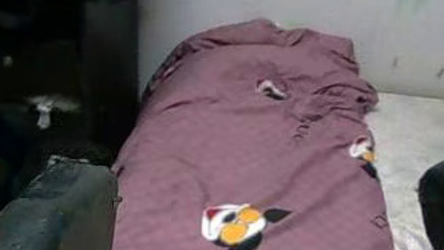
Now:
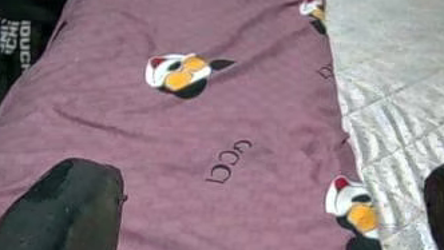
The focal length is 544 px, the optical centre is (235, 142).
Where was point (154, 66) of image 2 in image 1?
[209, 217]
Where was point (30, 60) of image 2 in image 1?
hidden
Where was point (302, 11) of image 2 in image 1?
[352, 153]
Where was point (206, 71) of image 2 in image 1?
[261, 223]
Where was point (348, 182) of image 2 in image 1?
out of view
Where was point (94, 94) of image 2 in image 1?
[152, 249]
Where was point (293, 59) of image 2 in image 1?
[347, 208]
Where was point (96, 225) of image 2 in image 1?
on the gripper
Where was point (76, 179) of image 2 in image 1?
on the gripper
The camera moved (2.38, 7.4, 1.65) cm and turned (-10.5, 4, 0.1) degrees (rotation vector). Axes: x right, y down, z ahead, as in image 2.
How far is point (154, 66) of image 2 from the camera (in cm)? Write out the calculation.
In image 1: (209, 217)
Lens distortion: small
Without the rotation = (209, 217) rotated by (10.5, -4, -0.1) degrees = (171, 117)
Parallax in y = 117 - 66 = 51 px
Pixels from centre = 117 - 142 = -25 px
Depth = (focal length × move down - pixels from centre × move ahead) / parallax = (544 × 7.4 - (-25) × 1.65) / 51 = (4025.6 - (-41.25)) / 51 = 4066.85 / 51 = 79.7 cm
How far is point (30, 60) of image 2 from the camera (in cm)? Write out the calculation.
In image 1: hidden, so can't triangulate
Estimated depth ≈ 109.9 cm
